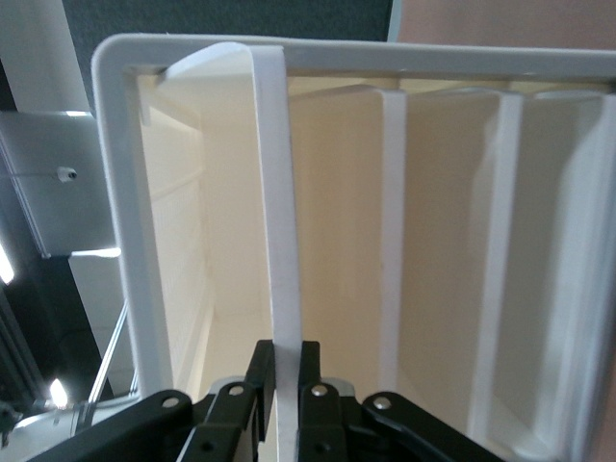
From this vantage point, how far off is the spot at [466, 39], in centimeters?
From the lens, the spot at [466, 39] is about 39.1 cm away.
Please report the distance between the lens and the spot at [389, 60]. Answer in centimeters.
The spot at [389, 60] sits 17.4 cm from the camera.
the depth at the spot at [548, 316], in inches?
The camera sees the spot at [548, 316] at a depth of 10.4 in.
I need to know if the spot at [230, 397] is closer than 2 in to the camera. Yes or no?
No
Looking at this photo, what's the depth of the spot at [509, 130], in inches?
Seen from the camera, the spot at [509, 130] lies at a depth of 8.0 in.
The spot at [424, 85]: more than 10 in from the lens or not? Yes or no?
No
